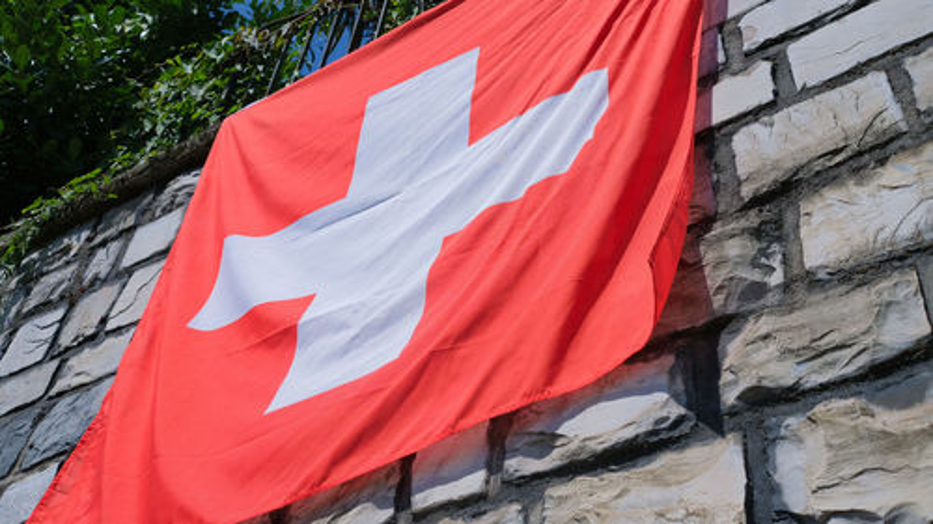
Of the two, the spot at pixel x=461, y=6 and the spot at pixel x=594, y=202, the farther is the spot at pixel x=461, y=6.
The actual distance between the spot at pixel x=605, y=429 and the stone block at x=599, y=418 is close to 3 centimeters.
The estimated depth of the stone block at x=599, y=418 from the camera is 285 centimeters.
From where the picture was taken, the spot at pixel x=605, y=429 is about 283 centimeters away.
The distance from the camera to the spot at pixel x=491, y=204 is 320 centimeters.
